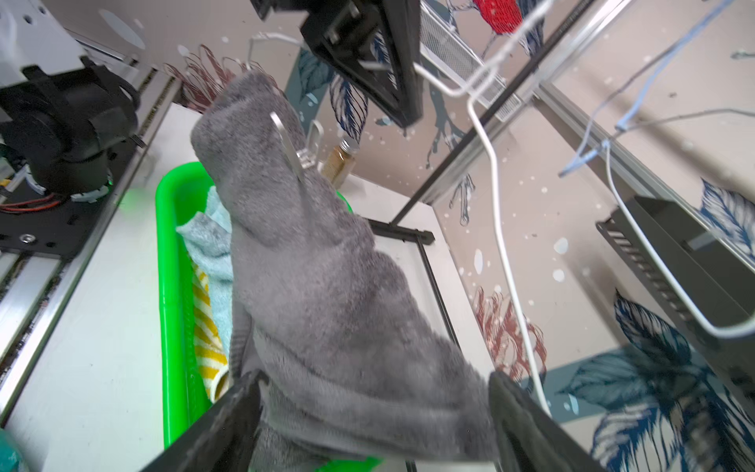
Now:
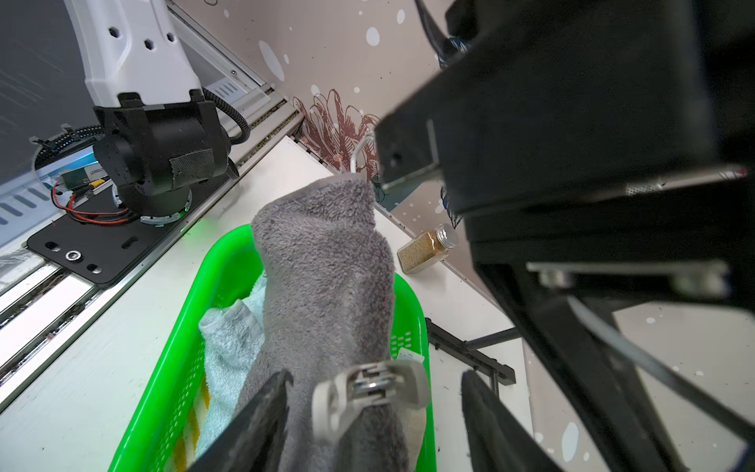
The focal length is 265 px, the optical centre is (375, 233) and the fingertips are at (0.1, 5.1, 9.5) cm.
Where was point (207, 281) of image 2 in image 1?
[167, 211]
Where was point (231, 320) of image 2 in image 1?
[200, 222]
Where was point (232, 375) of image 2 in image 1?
[218, 260]
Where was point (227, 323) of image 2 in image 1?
[198, 223]
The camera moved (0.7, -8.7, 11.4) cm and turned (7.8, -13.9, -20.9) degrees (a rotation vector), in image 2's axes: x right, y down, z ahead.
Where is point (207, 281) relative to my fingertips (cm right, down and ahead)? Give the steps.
In image 1: (167, 211)
Lens distortion: small
With the camera's turn undone = (167, 211) rotated by (-7.8, 13.9, 20.9) degrees = (269, 196)
Parallax in y = 196 - 281 = -85 px
Pixels from centre = 196 - 233 = -37 px
Depth = (focal length * move down - pixels from centre * move ahead) / parallax = (265 * (-8.7) - (-37) * 11.4) / (-85) = (-2305.5 - (-421.8)) / (-85) = -1883.7 / (-85) = 22.2 cm
Right of the camera: about -14.1 cm
Down from the camera: about 3.8 cm
From the fingertips = (right, down, depth) - fingertips = (-14.1, 3.8, 22.2) - (0.1, 5.1, 9.5) = (-14.2, -1.3, 12.7) cm
Between the fingers? no
